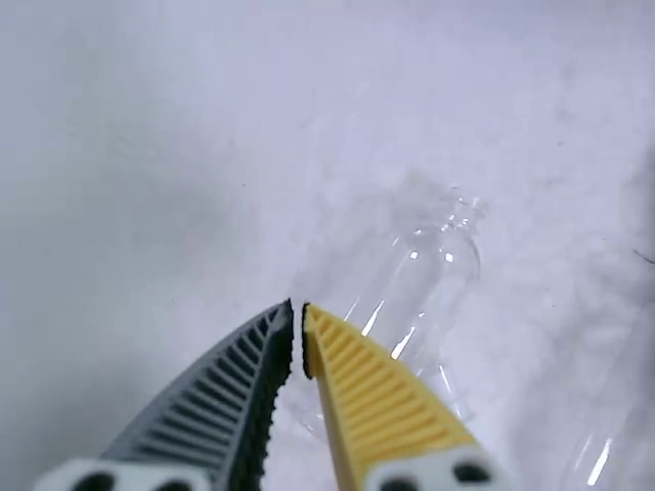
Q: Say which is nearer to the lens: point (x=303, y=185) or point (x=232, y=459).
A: Point (x=232, y=459)
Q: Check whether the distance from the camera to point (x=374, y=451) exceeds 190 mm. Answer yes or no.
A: No
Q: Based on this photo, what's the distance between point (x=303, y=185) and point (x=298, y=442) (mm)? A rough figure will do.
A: 120 mm
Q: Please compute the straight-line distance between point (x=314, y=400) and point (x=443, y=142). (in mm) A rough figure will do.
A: 137 mm
